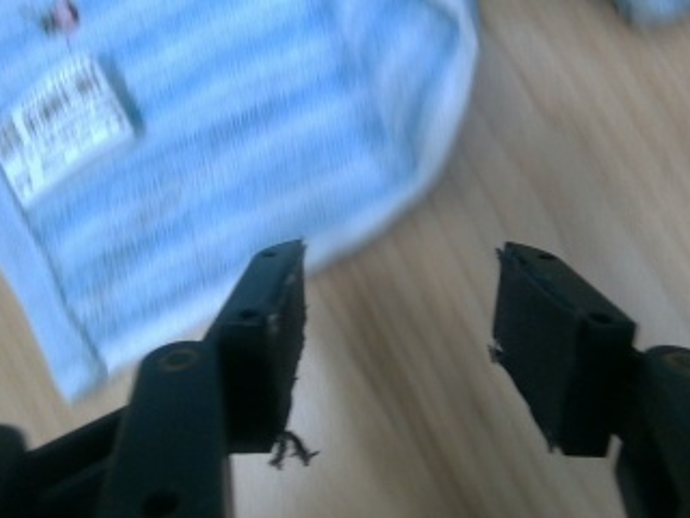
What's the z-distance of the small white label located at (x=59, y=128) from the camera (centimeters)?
Around 14.2 cm.
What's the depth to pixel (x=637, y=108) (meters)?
Around 0.135 m.
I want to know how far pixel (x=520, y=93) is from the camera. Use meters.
Around 0.136 m.
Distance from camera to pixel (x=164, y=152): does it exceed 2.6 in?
Yes.
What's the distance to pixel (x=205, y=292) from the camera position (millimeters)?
Around 139 mm.
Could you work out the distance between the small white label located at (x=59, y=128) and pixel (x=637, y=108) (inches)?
Around 6.8 in.
